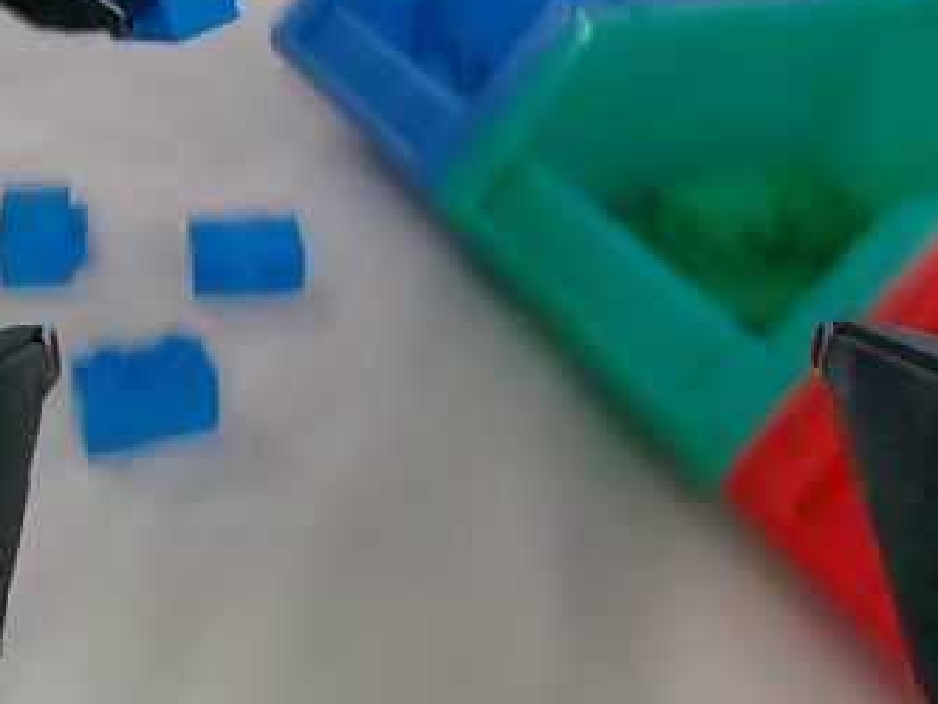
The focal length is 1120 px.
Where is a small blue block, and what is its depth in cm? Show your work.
Position in the image: (156, 391)
Opposite edges: (79, 407), (215, 379)
Apparent size = sqrt((215 - 79)^2 + (407 - 379)^2) = 139 px
Real size: about 3.0 cm
Distance from the camera = focal length * real size / apparent size = 1120 * 3.0 / 139 = 24.2 cm
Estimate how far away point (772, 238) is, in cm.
31.2
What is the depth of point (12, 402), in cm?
8.9
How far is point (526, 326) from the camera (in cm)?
30.8
